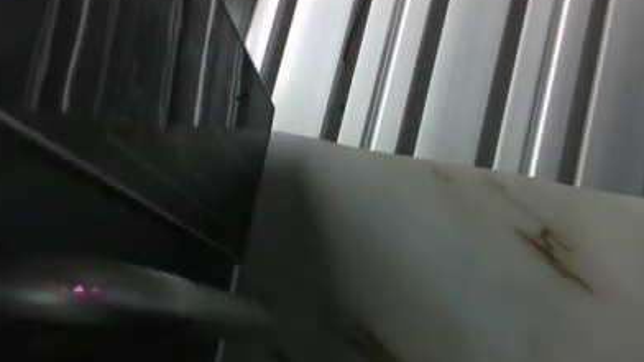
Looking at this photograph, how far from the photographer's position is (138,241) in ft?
0.693

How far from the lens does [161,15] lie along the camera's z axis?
0.672 ft

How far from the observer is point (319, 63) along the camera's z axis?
1.295ft

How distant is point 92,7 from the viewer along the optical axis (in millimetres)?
164

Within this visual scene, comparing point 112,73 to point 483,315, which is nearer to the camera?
point 112,73

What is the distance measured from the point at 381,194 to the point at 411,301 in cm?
5.4

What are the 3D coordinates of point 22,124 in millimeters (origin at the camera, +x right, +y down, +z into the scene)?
(-57, -11, 142)

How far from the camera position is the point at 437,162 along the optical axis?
37.2 centimetres

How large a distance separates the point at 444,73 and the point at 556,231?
3.85 inches

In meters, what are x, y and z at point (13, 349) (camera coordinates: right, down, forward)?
(-0.064, 0.035, 0.153)

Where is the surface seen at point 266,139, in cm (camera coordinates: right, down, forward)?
(-2.7, -2.1, 36.4)

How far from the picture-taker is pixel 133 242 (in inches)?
8.22

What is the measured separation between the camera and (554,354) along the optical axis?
0.347 metres

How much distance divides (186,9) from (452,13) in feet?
0.674

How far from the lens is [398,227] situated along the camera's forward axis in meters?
0.366

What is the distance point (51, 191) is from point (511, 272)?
25.1cm

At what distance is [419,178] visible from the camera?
1.216ft

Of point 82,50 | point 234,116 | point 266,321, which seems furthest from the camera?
point 234,116

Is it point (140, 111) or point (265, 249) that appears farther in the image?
point (265, 249)

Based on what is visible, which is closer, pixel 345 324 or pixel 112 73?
pixel 112 73

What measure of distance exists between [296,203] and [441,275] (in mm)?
80

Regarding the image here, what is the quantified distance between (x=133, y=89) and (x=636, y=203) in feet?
0.857

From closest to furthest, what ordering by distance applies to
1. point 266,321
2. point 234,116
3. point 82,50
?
point 82,50
point 266,321
point 234,116
